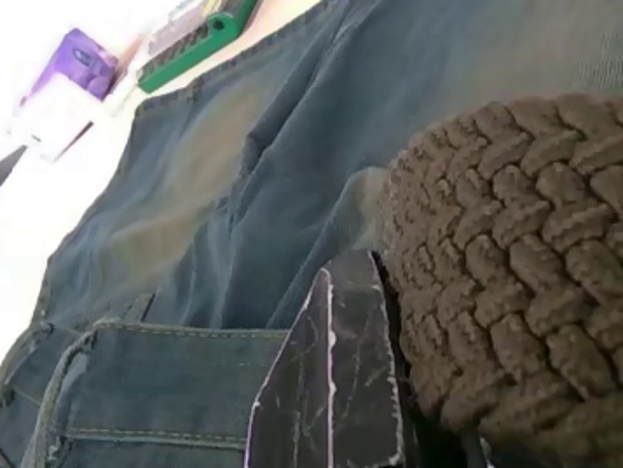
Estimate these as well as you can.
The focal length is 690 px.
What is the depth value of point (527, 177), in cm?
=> 6.3
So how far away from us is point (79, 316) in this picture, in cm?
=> 43.4
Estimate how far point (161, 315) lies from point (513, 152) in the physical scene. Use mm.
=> 316
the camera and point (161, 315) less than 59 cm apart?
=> Yep.
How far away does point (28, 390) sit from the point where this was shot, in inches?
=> 15.2
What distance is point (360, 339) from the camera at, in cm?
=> 6.9
